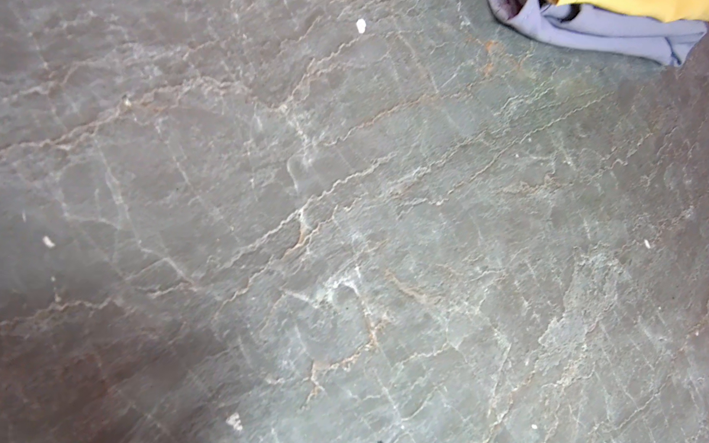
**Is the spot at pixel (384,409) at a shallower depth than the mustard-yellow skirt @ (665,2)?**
yes

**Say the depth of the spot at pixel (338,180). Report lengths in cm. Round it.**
18 centimetres from the camera.

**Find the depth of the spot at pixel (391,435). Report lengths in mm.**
Roughly 156 millimetres from the viewpoint.

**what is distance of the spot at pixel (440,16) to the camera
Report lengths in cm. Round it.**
About 25 centimetres.

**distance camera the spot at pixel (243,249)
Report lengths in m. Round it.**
Depth: 0.14 metres.

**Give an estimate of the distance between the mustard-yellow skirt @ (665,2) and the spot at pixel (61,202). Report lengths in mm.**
About 378 millimetres.

